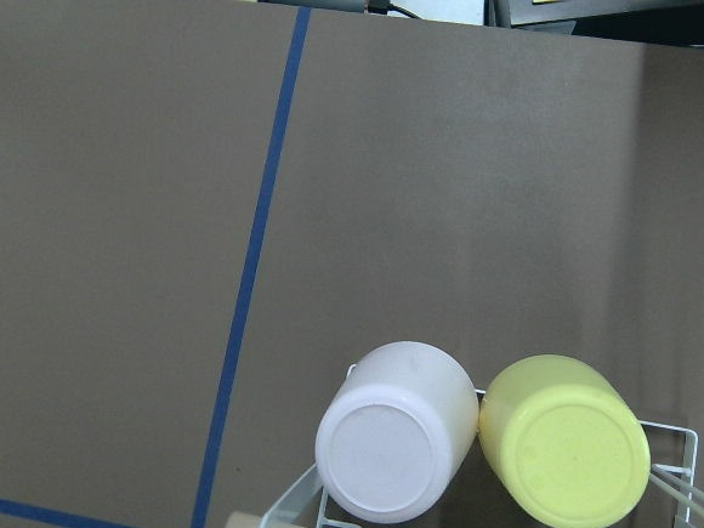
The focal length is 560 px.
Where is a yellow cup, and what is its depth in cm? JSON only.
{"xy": [562, 440], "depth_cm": 22.1}
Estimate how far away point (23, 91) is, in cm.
43.6
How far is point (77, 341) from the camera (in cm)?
40.7
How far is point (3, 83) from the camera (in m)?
0.438
